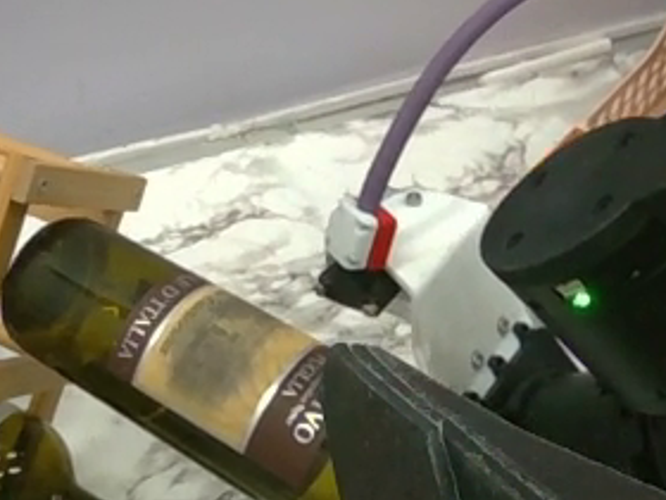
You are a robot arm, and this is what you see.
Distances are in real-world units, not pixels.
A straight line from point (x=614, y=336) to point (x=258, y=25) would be 569 millimetres long.
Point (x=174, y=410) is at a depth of 443 millimetres.
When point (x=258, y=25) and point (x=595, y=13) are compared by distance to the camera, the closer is point (x=258, y=25).
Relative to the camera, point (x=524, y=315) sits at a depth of 369 millimetres.
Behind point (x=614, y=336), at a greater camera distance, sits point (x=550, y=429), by 68 millimetres.
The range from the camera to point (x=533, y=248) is 286 millimetres.
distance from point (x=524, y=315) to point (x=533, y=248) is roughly 86 millimetres
